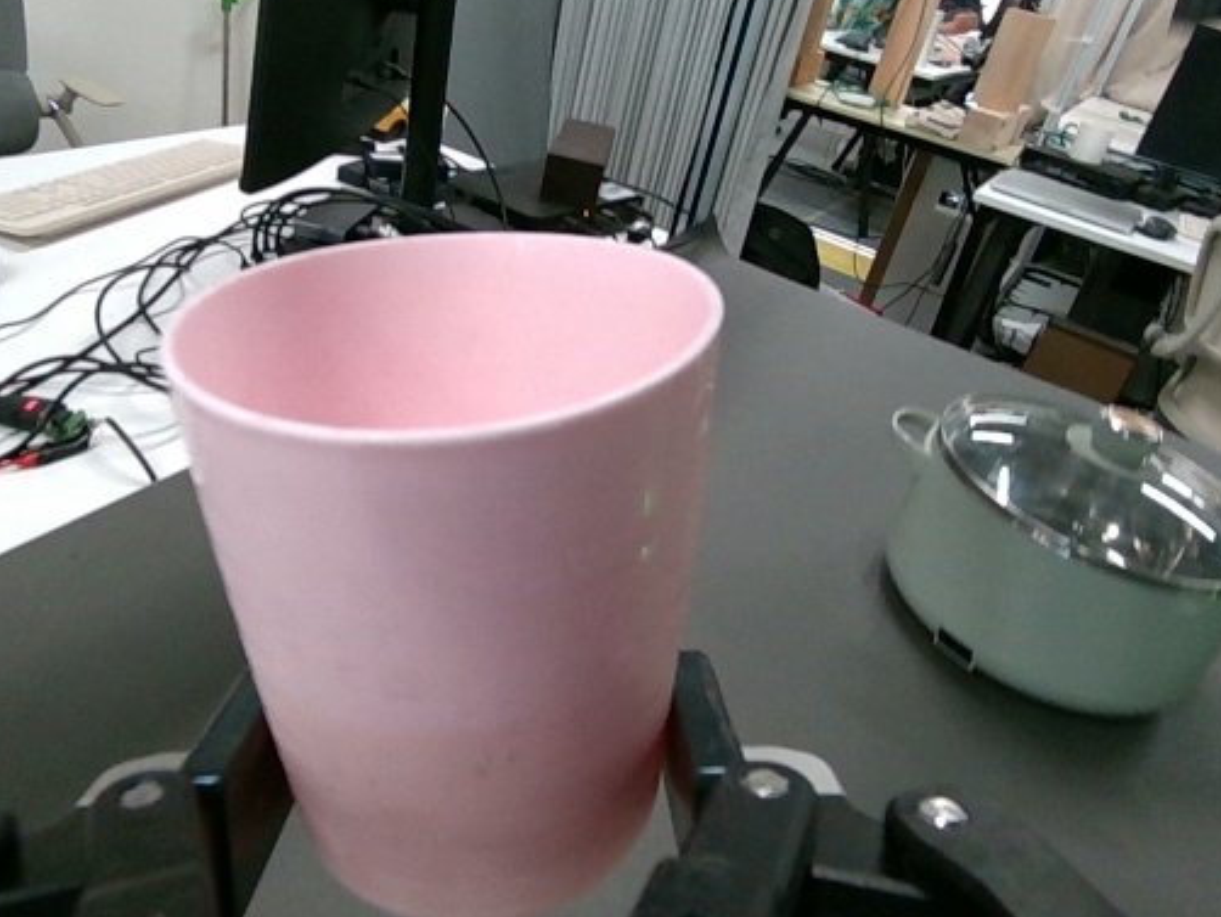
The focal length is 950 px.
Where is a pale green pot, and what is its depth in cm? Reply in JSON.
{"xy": [1083, 555], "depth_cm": 61.7}
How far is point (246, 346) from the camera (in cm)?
12.9
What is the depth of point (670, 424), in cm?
9.7
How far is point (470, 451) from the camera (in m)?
0.09
